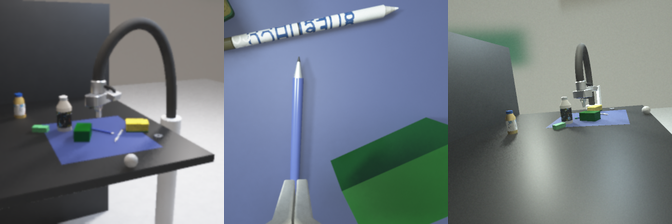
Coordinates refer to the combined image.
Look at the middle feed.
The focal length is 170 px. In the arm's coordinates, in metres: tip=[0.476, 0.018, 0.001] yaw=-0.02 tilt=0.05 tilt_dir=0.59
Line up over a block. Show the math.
Block: pixel (408, 179)
Going straight down, the gripper lands at: (297, 151)
Error right in the image ≈ 0.074 m
Error up in the image ≈ -0.009 m
Image right, in the arm's axes = (cos(yaw), sin(yaw)) = (cos(-0.02), sin(-0.02)) = (1.000, -0.020)
Image up, in the arm's axes = (-sin(yaw), cos(yaw)) = (0.020, 1.000)
Move = error right · image right + error up · image up = 0.074 · (1.000, -0.020) + (-0.009) · (0.020, 1.000) = (0.074, -0.010) m
Target = tip + move = (0.476, 0.018) + (0.074, -0.010) = (0.550, 0.008) m
Distance to move = √(0.074² + (-0.010)²) = 0.075 m
Already lined up (within 0.02 m)? 0.075 ≥ 0.02, so no
